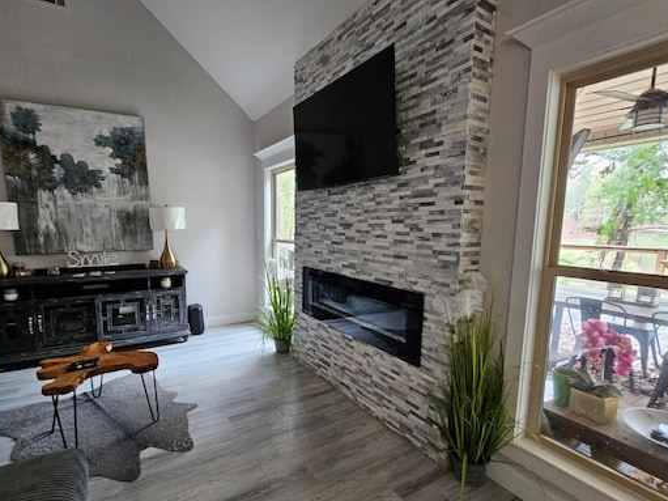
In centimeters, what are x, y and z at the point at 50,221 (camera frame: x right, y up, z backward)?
(-302, 29, -365)

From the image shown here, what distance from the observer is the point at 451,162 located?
1969 mm

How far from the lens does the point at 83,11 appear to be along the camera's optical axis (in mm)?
3701

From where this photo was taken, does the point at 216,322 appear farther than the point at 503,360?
Yes

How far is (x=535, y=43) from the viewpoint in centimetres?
173

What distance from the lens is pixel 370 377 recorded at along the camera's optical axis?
8.36 ft

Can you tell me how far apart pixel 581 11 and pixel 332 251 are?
2063 millimetres

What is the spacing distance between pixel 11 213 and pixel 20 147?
0.74 m

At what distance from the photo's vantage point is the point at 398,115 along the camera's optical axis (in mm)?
2302

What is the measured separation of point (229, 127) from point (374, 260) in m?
3.20

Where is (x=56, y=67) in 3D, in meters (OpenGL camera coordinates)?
(-2.86, 1.87, -3.64)

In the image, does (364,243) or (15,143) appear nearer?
(364,243)

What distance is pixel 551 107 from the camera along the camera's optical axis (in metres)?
1.71

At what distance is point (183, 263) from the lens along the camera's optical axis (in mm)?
4461

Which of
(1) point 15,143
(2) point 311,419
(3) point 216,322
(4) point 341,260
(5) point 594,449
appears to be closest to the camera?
(5) point 594,449

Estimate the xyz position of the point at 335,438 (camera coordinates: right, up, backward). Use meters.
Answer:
(0.01, -1.25, -2.23)

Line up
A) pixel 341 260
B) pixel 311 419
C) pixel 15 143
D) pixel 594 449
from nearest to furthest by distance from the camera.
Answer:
pixel 594 449 < pixel 311 419 < pixel 341 260 < pixel 15 143

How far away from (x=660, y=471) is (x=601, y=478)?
0.22 m

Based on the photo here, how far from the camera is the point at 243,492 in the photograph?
1.76m

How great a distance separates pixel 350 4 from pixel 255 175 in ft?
8.73

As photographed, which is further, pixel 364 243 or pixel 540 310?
pixel 364 243

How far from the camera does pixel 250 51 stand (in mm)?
3738

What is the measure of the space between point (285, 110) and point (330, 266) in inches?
82.2
